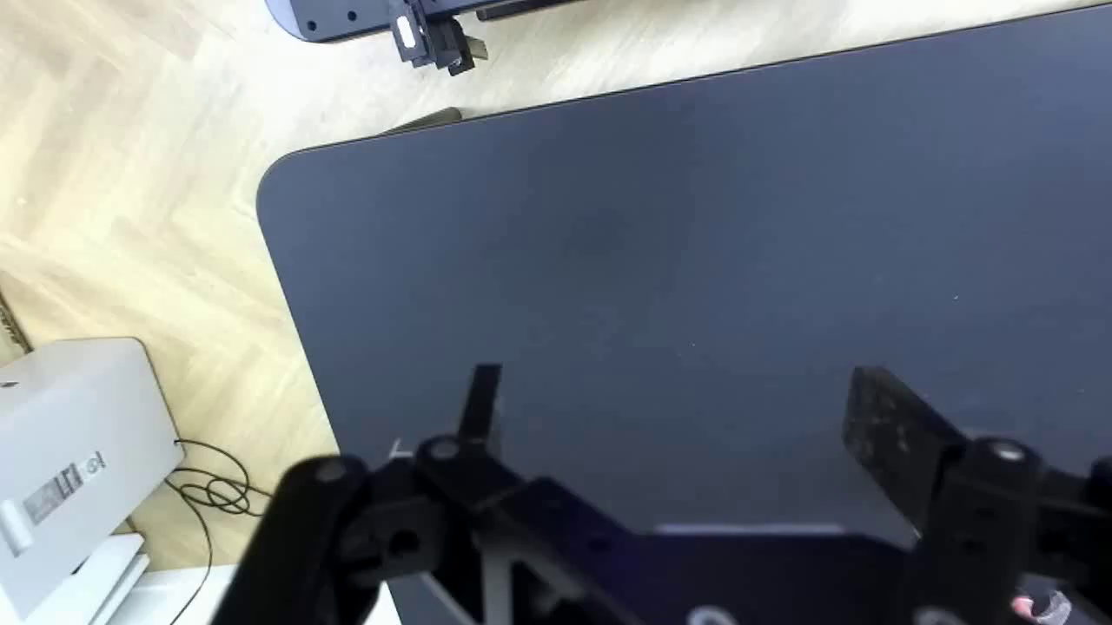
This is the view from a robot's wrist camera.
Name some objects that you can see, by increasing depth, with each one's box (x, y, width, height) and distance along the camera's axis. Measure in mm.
- white box: [0, 339, 183, 280], 1130 mm
- black cable: [164, 438, 109, 187], 1379 mm

